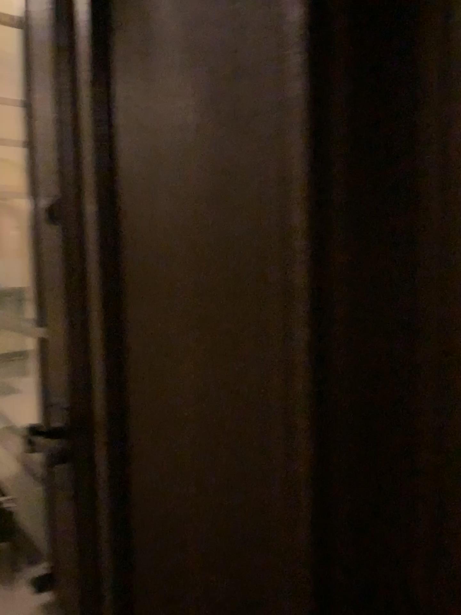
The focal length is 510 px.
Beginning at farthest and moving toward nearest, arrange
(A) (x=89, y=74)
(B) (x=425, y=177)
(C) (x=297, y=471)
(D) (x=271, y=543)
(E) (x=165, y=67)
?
(A) (x=89, y=74)
(E) (x=165, y=67)
(D) (x=271, y=543)
(C) (x=297, y=471)
(B) (x=425, y=177)

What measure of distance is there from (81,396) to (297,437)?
21.5 inches

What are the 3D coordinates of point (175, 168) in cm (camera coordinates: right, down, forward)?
(-8, -19, 72)

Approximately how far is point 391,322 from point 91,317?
1.83 ft

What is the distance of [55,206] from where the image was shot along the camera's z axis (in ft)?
3.31

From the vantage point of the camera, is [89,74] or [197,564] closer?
[197,564]

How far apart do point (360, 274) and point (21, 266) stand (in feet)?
2.80

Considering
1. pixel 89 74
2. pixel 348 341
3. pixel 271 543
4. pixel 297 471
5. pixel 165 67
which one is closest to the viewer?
pixel 348 341

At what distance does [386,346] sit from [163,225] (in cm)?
39

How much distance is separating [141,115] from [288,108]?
297 millimetres

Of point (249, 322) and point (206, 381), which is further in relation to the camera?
point (206, 381)

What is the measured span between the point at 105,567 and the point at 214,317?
559 mm

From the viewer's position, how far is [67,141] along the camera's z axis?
37.6 inches

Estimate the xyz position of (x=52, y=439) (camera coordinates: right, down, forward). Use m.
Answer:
(-0.37, 0.29, 1.06)

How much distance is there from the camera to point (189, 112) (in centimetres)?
71

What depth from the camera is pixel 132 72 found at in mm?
779

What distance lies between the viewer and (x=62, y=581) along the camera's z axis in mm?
1101

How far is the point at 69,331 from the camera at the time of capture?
1006 mm

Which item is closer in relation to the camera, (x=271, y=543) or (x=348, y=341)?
(x=348, y=341)

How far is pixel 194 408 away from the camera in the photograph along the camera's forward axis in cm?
74

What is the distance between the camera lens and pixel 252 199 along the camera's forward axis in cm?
63

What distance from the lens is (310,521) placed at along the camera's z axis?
583mm

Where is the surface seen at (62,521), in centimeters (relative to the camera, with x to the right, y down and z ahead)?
(-35, 47, 108)
